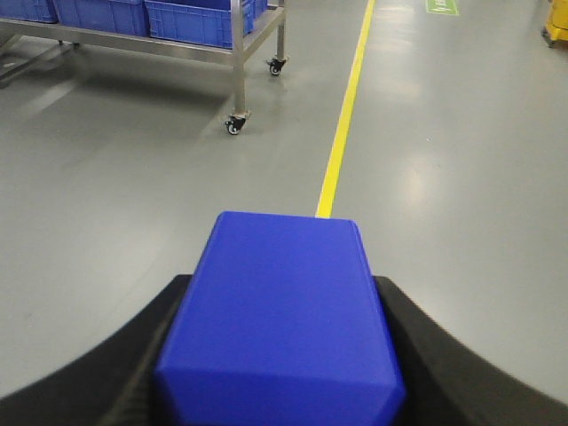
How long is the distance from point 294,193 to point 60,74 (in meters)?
1.639

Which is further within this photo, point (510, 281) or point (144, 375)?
point (510, 281)

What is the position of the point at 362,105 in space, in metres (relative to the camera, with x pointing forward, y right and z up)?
(2.390, 0.435, 0.508)

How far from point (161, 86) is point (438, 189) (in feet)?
5.158

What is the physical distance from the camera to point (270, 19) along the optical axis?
227.2cm

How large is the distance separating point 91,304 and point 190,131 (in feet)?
3.340

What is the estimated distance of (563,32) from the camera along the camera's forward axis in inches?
123.80

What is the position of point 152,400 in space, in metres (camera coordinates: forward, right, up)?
(0.076, -0.022, -0.035)

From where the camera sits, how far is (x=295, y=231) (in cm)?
11.9

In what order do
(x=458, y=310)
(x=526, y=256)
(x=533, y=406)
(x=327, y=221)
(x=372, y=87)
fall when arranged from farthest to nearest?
(x=372, y=87) → (x=526, y=256) → (x=458, y=310) → (x=327, y=221) → (x=533, y=406)

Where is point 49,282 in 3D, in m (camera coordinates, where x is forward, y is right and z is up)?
(1.364, -0.718, -0.260)

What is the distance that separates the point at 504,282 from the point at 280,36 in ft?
5.795

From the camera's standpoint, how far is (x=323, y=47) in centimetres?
302.9

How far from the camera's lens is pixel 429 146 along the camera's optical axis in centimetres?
209.3

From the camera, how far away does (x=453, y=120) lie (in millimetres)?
2308

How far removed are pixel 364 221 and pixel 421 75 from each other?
4.875 feet

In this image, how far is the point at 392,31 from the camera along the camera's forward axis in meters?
3.369

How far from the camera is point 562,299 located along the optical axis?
141.0cm

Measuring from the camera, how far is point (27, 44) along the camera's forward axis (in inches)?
110.97

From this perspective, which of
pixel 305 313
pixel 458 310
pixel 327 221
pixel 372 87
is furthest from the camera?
pixel 372 87

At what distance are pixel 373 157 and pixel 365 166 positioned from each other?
8.8cm

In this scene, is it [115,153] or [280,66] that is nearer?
[115,153]

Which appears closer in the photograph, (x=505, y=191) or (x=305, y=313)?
(x=305, y=313)
